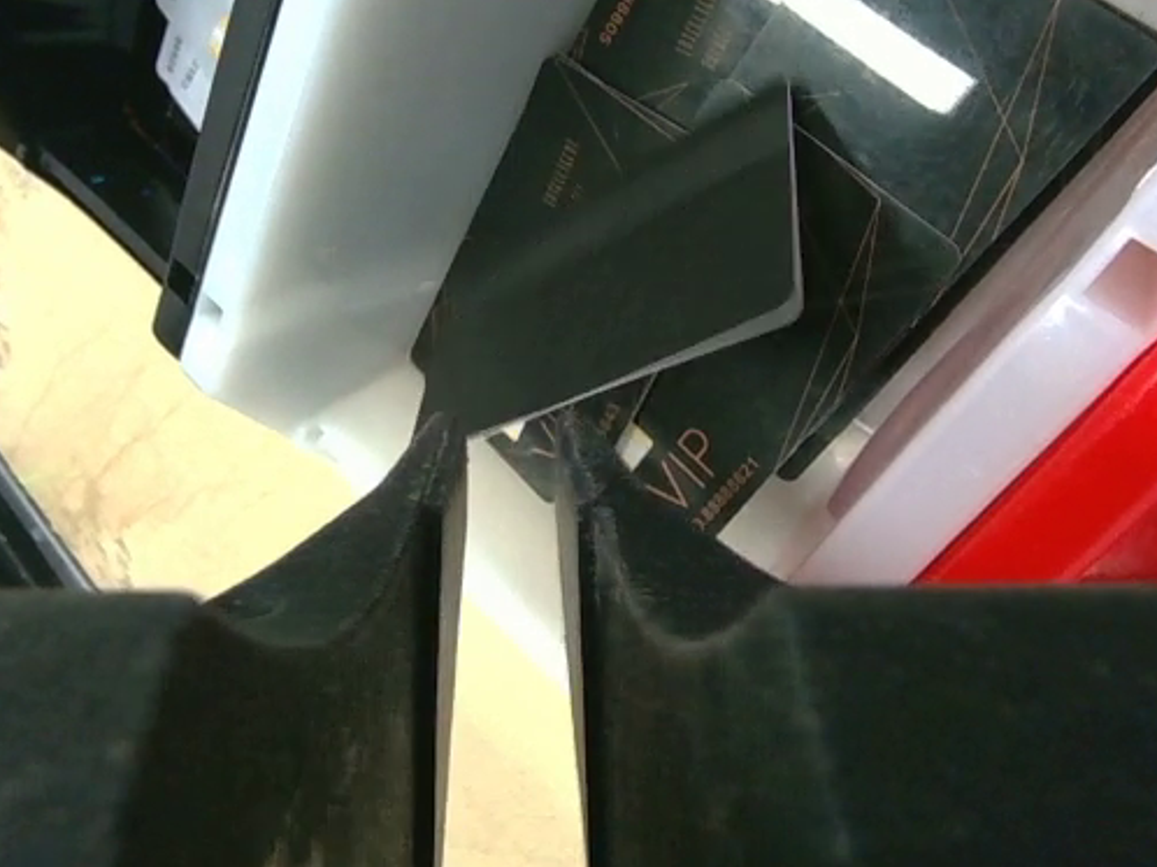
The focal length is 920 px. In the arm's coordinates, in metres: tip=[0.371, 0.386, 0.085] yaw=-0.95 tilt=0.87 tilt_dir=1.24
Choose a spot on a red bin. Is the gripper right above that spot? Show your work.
Red bin: pixel (1125, 482)
Going straight down, the gripper lands at: (569, 398)
Error right in the image: about 0.084 m
Error up in the image: about 0.013 m, ignoring height (the point only appears below the landing spot because of the viewpoint)
Image right, in the arm's axes = (cos(yaw), sin(yaw)) = (cos(-0.95), sin(-0.95)) = (0.582, -0.813)
Image up, in the arm's axes = (-sin(yaw), cos(yaw)) = (0.813, 0.582)
Move = error right * image right + error up * image up = 0.084 * (0.582, -0.813) + 0.013 * (0.813, 0.582) = (0.059, -0.061) m
New position = tip + move = (0.371, 0.386) + (0.059, -0.061) = (0.430, 0.325) m
Distance to move = sqrt(0.059^2 + (-0.061)^2) = 0.085 m
Lined up (within 0.02 m)? 0.085 >= 0.02, so no
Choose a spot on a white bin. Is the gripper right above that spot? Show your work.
White bin: pixel (433, 66)
Going straight down, the gripper lands at: (569, 398)
Error right in the image: about -0.026 m
Error up in the image: about 0.058 m
Image right, in the arm's axes = (cos(yaw), sin(yaw)) = (cos(-0.95), sin(-0.95)) = (0.582, -0.813)
Image up, in the arm's axes = (-sin(yaw), cos(yaw)) = (0.813, 0.582)
Move = error right * image right + error up * image up = -0.026 * (0.582, -0.813) + 0.058 * (0.813, 0.582) = (0.032, 0.055) m
New position = tip + move = (0.371, 0.386) + (0.032, 0.055) = (0.403, 0.441) m
Distance to move = sqrt(0.032^2 + 0.055^2) = 0.064 m
Lined up (within 0.02 m)? 0.064 >= 0.02, so no
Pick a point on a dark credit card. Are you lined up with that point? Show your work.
Dark credit card: pixel (628, 284)
Going straight down, the gripper lands at: (569, 398)
Error right in the image: about 0.006 m
Error up in the image: about 0.019 m
Image right, in the arm's axes = (cos(yaw), sin(yaw)) = (cos(-0.95), sin(-0.95)) = (0.582, -0.813)
Image up, in the arm's axes = (-sin(yaw), cos(yaw)) = (0.813, 0.582)
Move = error right * image right + error up * image up = 0.006 * (0.582, -0.813) + 0.019 * (0.813, 0.582) = (0.019, 0.006) m
New position = tip + move = (0.371, 0.386) + (0.019, 0.006) = (0.390, 0.392) m
Distance to move = sqrt(0.019^2 + 0.006^2) = 0.01992 m
Lined up (within 0.02 m)? 0.01992 < 0.02, so yes
